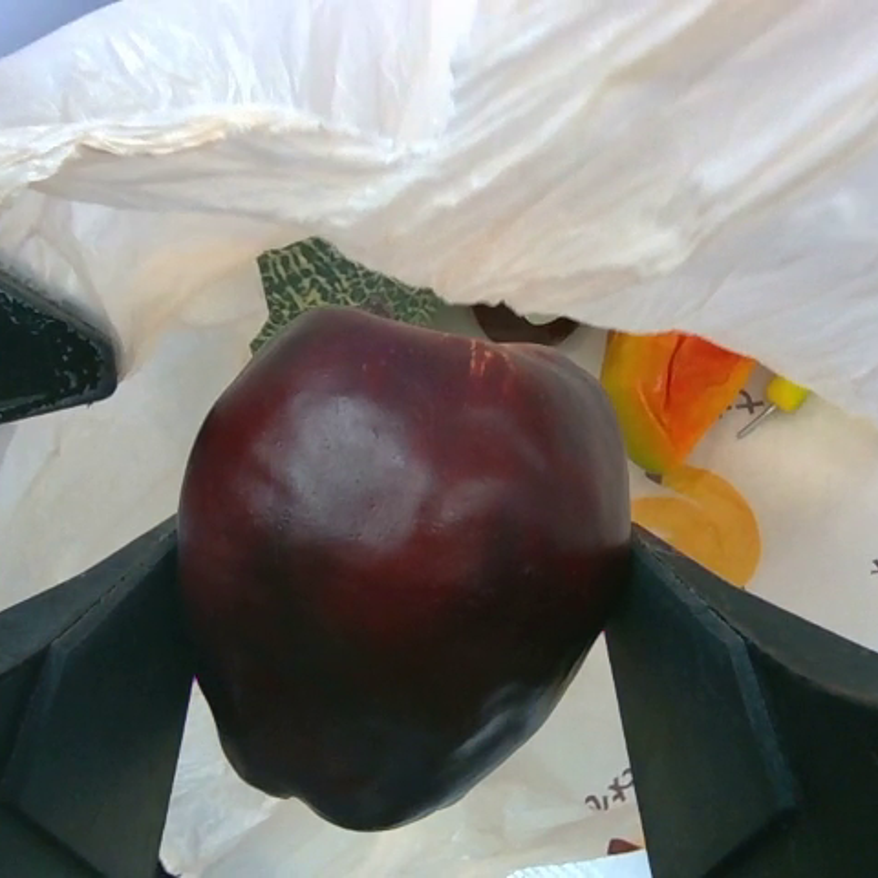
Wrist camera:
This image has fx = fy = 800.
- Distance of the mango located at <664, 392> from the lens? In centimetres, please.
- 28.0 cm from the camera.
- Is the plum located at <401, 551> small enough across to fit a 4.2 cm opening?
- No
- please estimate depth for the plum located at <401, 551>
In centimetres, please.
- Maybe 10.1 cm.
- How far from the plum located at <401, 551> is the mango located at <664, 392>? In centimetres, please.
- About 20.2 cm apart.
